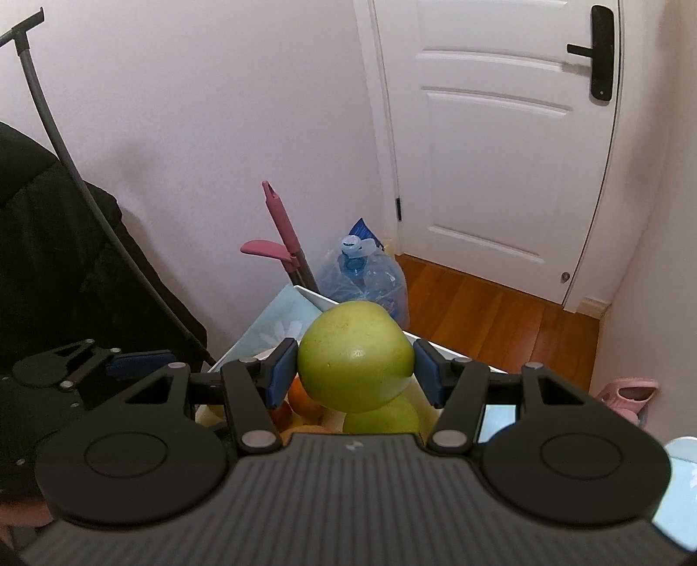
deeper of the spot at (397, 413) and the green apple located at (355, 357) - the spot at (397, 413)
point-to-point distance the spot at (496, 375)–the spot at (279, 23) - 90 centimetres
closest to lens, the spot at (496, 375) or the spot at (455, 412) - the spot at (455, 412)
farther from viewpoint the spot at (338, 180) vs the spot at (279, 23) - the spot at (338, 180)
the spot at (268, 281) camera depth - 94 centimetres
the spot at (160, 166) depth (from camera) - 56 centimetres
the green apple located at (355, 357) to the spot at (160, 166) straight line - 64 centimetres
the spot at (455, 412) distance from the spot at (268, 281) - 91 centimetres
